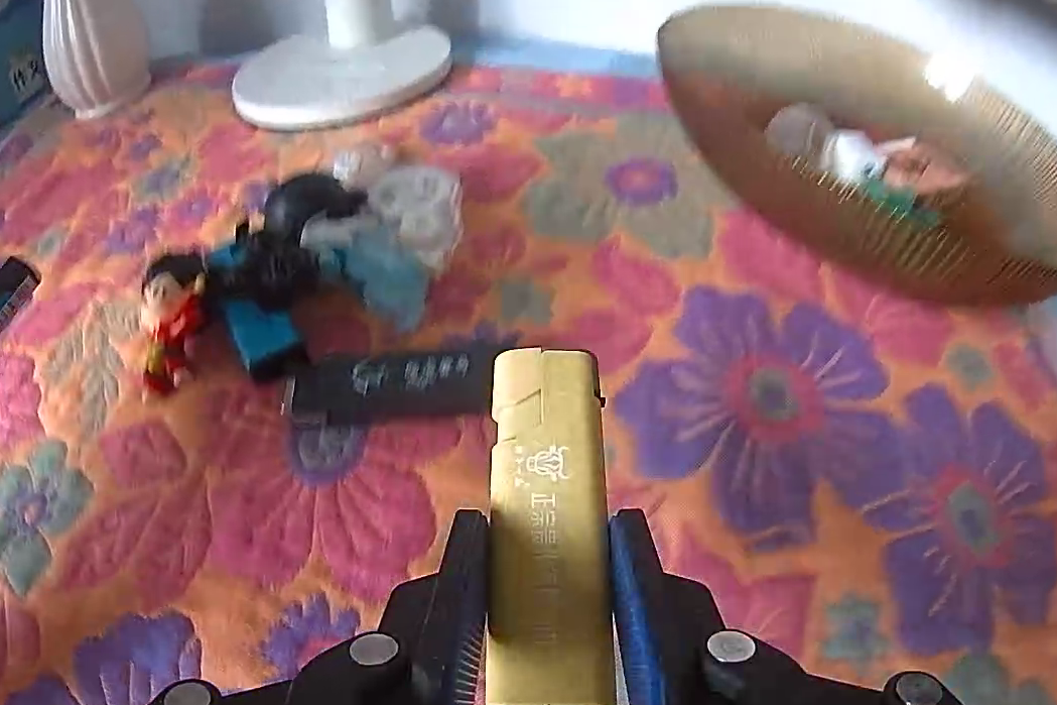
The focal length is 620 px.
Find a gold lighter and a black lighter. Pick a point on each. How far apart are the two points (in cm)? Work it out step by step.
Gold lighter: pixel (550, 523), depth ≈ 11.6 cm
Black lighter: pixel (394, 387), depth ≈ 20.6 cm
Gap across the image ≈ 5.6 cm
Depth gap = 20.6 - 11.6 = 9.0 cm
Distance = sqrt(gap across the image^2 + depth gap^2) = sqrt(5.6^2 + 9.0^2) = 10.6 cm
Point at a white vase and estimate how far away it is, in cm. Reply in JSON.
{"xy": [92, 29], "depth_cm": 32.5}
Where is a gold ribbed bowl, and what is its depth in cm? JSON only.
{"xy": [888, 160], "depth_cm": 31.2}
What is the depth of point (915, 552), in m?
0.180
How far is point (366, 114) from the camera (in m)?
0.347
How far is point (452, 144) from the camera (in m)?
0.330
